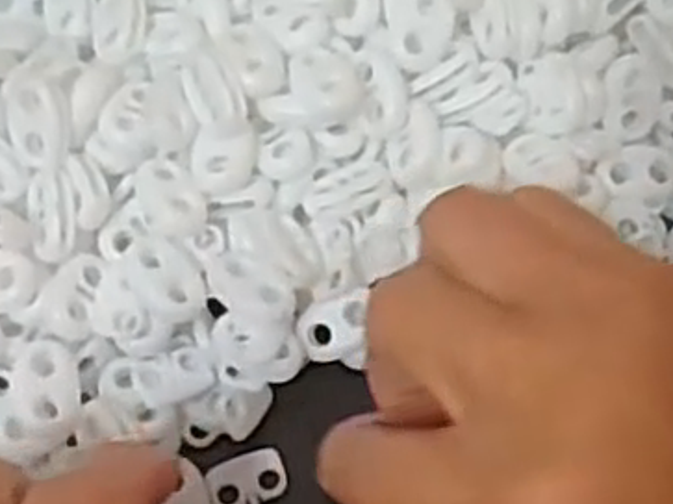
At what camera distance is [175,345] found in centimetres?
29.0

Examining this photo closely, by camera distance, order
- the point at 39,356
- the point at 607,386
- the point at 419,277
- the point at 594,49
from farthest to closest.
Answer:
the point at 594,49 → the point at 39,356 → the point at 419,277 → the point at 607,386

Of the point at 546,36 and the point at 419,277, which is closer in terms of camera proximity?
the point at 419,277

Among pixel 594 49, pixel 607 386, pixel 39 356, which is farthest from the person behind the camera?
pixel 594 49

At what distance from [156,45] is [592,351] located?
13.9 centimetres

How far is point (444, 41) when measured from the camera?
0.979 feet

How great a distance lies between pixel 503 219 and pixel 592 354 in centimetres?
4.0

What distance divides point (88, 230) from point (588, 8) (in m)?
0.136

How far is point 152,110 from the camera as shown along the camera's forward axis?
0.291 meters

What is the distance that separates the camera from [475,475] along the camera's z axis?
21.2 cm

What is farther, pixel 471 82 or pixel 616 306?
pixel 471 82

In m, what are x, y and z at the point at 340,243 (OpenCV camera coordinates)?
(0.001, -0.002, 0.286)

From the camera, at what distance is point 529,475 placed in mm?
203

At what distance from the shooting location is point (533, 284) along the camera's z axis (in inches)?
8.91

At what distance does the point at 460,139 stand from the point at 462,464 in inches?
3.84

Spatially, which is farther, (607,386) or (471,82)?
(471,82)

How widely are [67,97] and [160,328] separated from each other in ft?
0.194

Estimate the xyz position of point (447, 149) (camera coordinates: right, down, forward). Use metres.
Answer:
(0.027, -0.025, 0.290)

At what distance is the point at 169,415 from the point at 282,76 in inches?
3.38

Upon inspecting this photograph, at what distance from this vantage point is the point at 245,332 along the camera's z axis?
0.917 ft

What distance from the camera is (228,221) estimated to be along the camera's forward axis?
0.294 meters

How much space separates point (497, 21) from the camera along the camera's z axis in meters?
0.300

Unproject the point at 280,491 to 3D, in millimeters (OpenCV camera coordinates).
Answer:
(-13, 57, 285)
